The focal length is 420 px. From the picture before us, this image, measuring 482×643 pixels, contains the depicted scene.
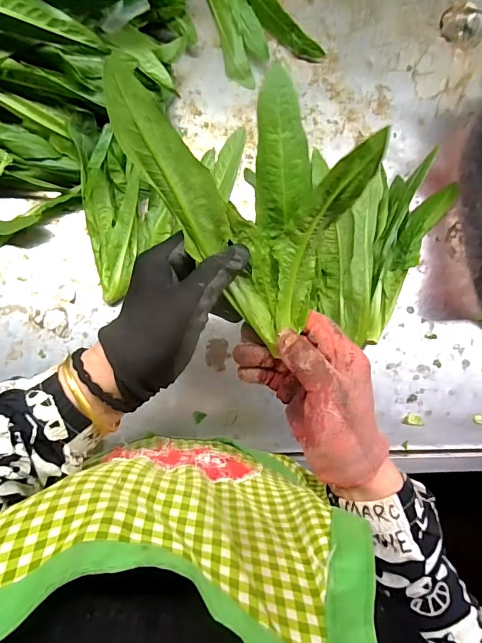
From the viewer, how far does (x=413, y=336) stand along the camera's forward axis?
1.655 feet

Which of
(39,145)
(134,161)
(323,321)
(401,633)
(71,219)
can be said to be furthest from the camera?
(71,219)

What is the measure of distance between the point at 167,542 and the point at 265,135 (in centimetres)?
25.1

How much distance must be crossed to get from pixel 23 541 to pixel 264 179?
0.841 ft

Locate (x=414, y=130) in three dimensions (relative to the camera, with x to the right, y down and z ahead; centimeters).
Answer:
(21.3, -23.4, 51.5)

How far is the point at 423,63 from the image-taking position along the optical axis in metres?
0.517

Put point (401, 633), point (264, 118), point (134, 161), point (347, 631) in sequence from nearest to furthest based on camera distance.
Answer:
point (347, 631) < point (401, 633) < point (134, 161) < point (264, 118)

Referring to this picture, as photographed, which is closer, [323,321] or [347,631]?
[347,631]

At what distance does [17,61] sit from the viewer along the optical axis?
0.366 metres

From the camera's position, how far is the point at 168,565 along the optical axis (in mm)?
160

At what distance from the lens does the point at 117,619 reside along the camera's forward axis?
17.3cm

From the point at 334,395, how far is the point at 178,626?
0.168 meters

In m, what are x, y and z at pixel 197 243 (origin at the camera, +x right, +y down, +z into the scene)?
(-0.031, -0.057, 0.303)

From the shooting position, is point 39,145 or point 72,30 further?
point 39,145

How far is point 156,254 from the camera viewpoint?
0.297m

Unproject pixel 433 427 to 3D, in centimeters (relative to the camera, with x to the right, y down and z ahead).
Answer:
(23.0, 12.6, 50.2)

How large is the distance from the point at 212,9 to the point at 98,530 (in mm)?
544

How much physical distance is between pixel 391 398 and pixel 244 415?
17.5cm

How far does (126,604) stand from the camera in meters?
0.180

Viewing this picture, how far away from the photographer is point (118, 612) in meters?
0.176

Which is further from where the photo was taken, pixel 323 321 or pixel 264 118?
pixel 323 321

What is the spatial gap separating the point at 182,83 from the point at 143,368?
0.378 meters

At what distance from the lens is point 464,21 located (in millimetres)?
527
